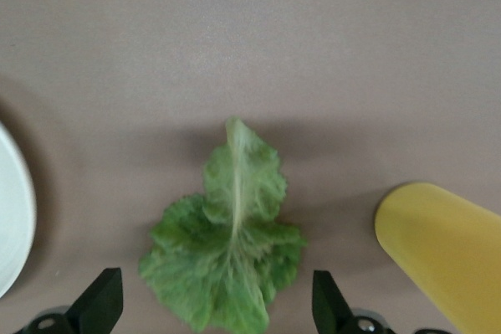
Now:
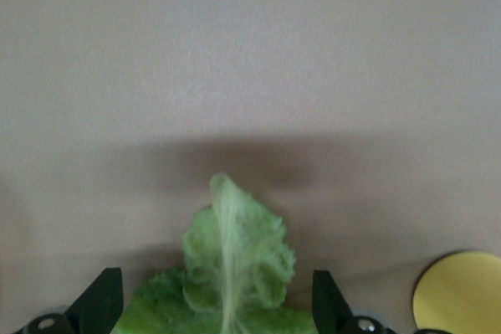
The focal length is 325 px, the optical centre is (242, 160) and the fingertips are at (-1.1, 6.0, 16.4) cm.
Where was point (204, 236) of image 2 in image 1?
[219, 166]
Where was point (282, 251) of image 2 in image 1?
[277, 178]
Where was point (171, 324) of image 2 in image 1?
[193, 234]
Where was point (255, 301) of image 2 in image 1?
[256, 215]
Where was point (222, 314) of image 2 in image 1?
[232, 223]
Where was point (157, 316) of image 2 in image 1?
[182, 228]
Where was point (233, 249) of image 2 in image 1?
[242, 172]
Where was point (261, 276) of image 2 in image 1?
[261, 195]
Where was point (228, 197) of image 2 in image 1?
[239, 133]
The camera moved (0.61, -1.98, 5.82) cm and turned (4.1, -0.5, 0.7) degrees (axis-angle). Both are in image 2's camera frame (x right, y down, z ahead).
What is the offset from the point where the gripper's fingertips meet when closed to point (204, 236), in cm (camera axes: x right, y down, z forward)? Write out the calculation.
Match in image 1: (219, 166)
Lens distortion: small
Corrected for the turn = (219, 166) rotated by (-4.1, 0.5, -0.7) degrees = (222, 190)
Parallax in y = 190 − 236 = -46 px
Pixels from centre = 190 − 160 = 30 px
Depth = (focal length × move down − pixels from centre × move ahead) ÷ parallax = (325 × (-1.98) − 30 × 5.82) ÷ (-46) = (-643.5 − 174.6) ÷ (-46) = -818.1 ÷ (-46) = 17.8 cm
Right of the camera = (x − centre x) × depth ÷ focal length = (204 − 242) × 17.8 ÷ 325 = -2.1 cm
Down from the camera = (y − centre y) × depth ÷ focal length = (236 − 160) × 17.8 ÷ 325 = 4.2 cm
From the fingertips = (right, down, depth) − fingertips = (-2.1, 4.2, 17.8) − (-1.1, 6.0, 16.4) = (-1.0, -1.8, 1.4) cm
If I closed now, would that point be between the fingertips? no
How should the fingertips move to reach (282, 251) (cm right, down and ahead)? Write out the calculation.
Match in image 1: (277, 178)
Lens distortion: small
Corrected for the turn = (277, 178) rotated by (-4.1, 0.5, -0.7) degrees = (280, 201)
Parallax in y = 201 − 251 = -50 px
Pixels from centre = 201 − 160 = 41 px
Depth = (focal length × move down − pixels from centre × move ahead) ÷ parallax = (325 × (-1.98) − 41 × 5.82) ÷ (-50) = (-643.5 − 238.62) ÷ (-50) = -882.12 ÷ (-50) = 17.6 cm
Right of the camera = (x − centre x) × depth ÷ focal length = (282 − 242) × 17.6 ÷ 325 = 2.2 cm
Down from the camera = (y − centre y) × depth ÷ focal length = (251 − 160) × 17.6 ÷ 325 = 4.9 cm
From the fingertips = (right, down, depth) − fingertips = (2.2, 4.9, 17.6) − (-1.1, 6.0, 16.4) = (3.3, -1.1, 1.2) cm
If I closed now, would that point be between the fingertips? maybe
